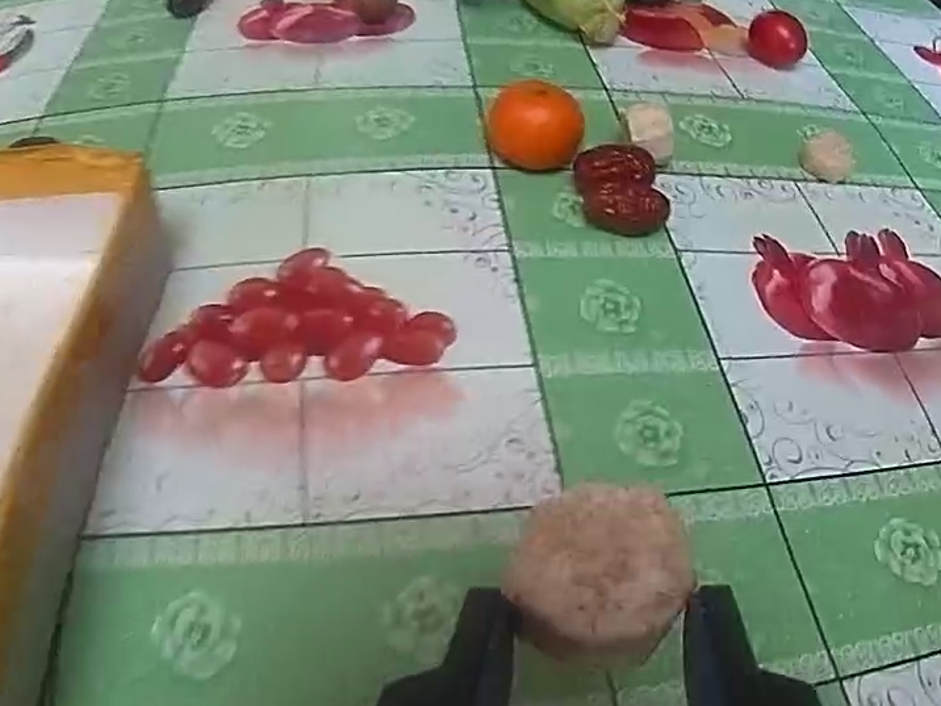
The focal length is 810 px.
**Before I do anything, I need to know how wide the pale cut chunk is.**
approximately 3.0cm

